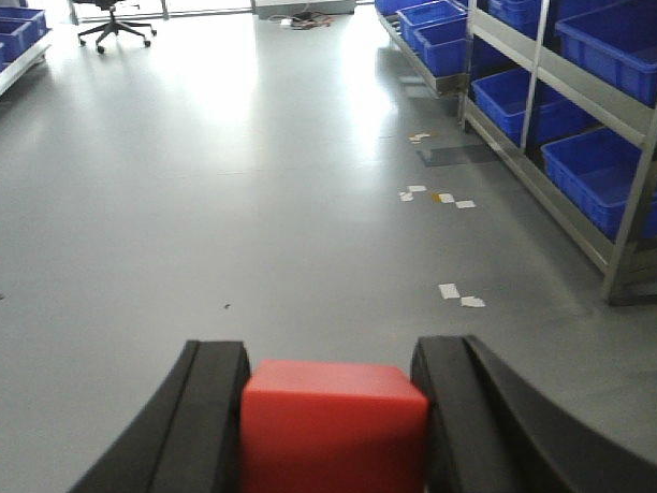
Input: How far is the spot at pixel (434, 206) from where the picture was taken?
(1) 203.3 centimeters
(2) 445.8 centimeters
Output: (1) 203.3 centimeters
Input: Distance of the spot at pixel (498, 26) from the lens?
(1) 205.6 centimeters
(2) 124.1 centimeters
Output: (1) 205.6 centimeters
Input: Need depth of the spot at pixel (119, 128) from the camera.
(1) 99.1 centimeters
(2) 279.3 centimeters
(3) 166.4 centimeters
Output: (2) 279.3 centimeters
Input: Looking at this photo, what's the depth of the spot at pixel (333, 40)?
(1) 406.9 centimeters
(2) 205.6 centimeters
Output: (1) 406.9 centimeters
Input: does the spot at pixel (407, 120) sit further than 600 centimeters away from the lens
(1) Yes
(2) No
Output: (2) No
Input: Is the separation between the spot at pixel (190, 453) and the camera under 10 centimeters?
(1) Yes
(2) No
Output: (1) Yes
